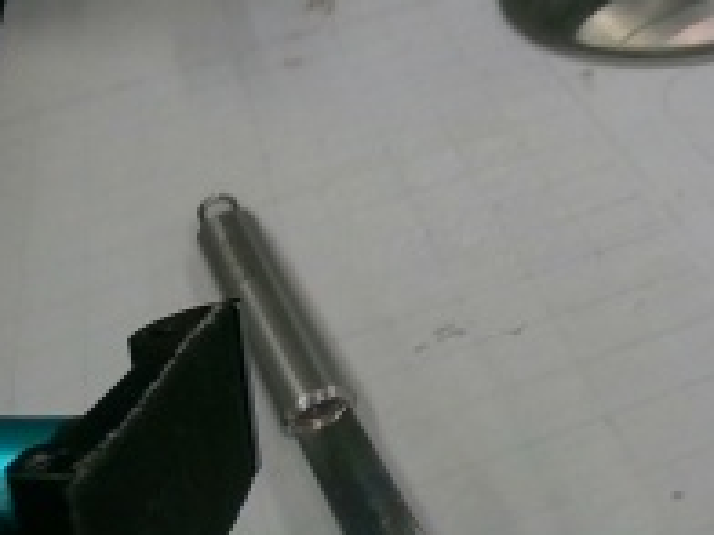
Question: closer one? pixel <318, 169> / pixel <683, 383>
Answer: pixel <683, 383>

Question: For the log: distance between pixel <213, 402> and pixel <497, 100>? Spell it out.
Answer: twenty-six centimetres

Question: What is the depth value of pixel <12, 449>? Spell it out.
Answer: eight centimetres

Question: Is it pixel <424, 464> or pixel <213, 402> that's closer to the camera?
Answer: pixel <213, 402>

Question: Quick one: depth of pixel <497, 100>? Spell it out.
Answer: thirty-two centimetres

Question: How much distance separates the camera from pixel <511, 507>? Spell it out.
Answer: nineteen centimetres

